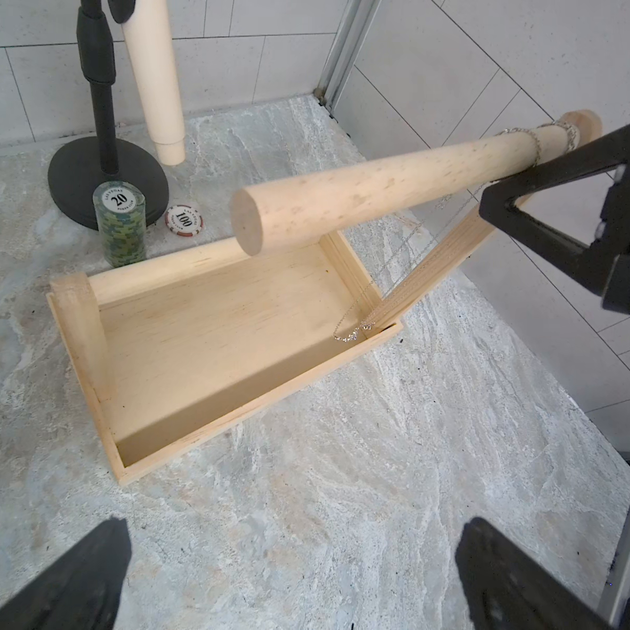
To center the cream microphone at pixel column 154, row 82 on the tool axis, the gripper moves 100 millimetres to the left and 123 millimetres up.
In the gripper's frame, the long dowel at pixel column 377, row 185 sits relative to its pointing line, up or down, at 74 millimetres up.
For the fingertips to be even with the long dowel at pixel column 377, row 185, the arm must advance 75 millimetres.
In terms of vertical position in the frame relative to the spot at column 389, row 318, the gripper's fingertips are further down.
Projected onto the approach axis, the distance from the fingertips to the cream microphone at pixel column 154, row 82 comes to 242 millimetres.
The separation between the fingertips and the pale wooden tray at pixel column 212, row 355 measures 248 millimetres.
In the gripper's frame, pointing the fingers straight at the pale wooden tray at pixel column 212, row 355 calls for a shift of 75 millimetres to the left and 80 millimetres down.
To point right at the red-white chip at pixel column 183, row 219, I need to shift 117 millimetres to the left and 17 millimetres up.
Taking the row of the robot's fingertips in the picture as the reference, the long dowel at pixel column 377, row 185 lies above it.
